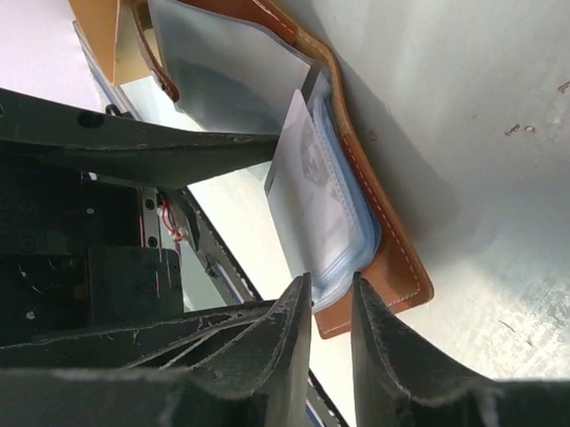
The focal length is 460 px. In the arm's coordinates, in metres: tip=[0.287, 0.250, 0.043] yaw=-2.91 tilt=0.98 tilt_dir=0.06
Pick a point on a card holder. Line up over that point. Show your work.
Card holder: at (411, 295)
Spot straight below the gripper: (358, 269)
Gap right in the image ≈ 0.016 m
Gap up in the image ≈ -0.006 m
Image right, in the arm's axes = (cos(yaw), sin(yaw)) = (cos(-2.91), sin(-2.91)) = (-0.973, -0.230)
Image up, in the arm's axes = (-sin(yaw), cos(yaw)) = (0.230, -0.973)
Move = gap right × image right + gap up × image up = 0.016 × (-0.973, -0.230) + (-0.006) × (0.230, -0.973) = (-0.017, 0.002) m
Target = tip + move = (0.287, 0.250) + (-0.017, 0.002) = (0.270, 0.252) m
Length of the move = √((-0.017)² + 0.002²) = 0.017 m
Lined up before the move (within 0.02 m)? 0.017 < 0.02, so yes
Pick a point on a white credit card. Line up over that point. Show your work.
White credit card: at (310, 213)
Spot straight below the gripper: (358, 269)
Gap right in the image ≈ -0.031 m
Gap up in the image ≈ 0.002 m
Image right, in the arm's axes = (cos(yaw), sin(yaw)) = (cos(-2.91), sin(-2.91)) = (-0.973, -0.230)
Image up, in the arm's axes = (-sin(yaw), cos(yaw)) = (0.230, -0.973)
Move = gap right × image right + gap up × image up = -0.031 × (-0.973, -0.230) + 0.002 × (0.230, -0.973) = (0.031, 0.005) m
Target = tip + move = (0.287, 0.250) + (0.031, 0.005) = (0.318, 0.255) m
Length of the move = √(0.031² + 0.005²) = 0.031 m
Lined up before the move (within 0.02 m)? 0.031 ≥ 0.02, so no
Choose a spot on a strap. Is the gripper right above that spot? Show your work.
Strap: at (139, 4)
Spot straight below the gripper: (358, 269)
Gap right in the image ≈ -0.135 m
Gap up in the image ≈ 0.053 m
Image right, in the arm's axes = (cos(yaw), sin(yaw)) = (cos(-2.91), sin(-2.91)) = (-0.973, -0.230)
Image up, in the arm's axes = (-sin(yaw), cos(yaw)) = (0.230, -0.973)
Move = gap right × image right + gap up × image up = -0.135 × (-0.973, -0.230) + 0.053 × (0.230, -0.973) = (0.144, -0.021) m
Target = tip + move = (0.287, 0.250) + (0.144, -0.021) = (0.431, 0.229) m
Length of the move = √(0.144² + (-0.021)²) = 0.146 m
Lined up (within 0.02 m)? 0.146 ≥ 0.02, so no
